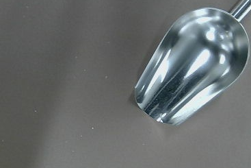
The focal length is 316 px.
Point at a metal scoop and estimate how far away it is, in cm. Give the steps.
Position in the image: (192, 65)
Opposite edges: (195, 9), (244, 67)
Size in pixels = √((244 - 195)² + (67 - 9)²) = 76 px
Real size ≈ 8.7 cm
Depth = focal length × real size / size in pixels = 316 × 8.7 / 76 = 36.2 cm
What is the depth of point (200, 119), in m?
0.396
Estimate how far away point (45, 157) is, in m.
0.374
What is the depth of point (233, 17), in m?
0.355
